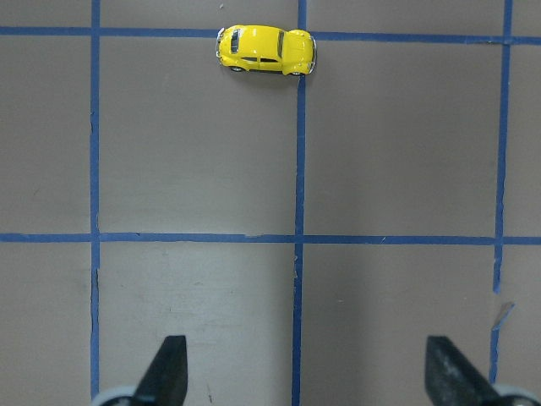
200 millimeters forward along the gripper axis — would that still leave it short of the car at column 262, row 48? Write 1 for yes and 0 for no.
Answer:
1
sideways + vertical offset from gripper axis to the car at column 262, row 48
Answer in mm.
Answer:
Shift 24 millimeters left and 197 millimeters up.
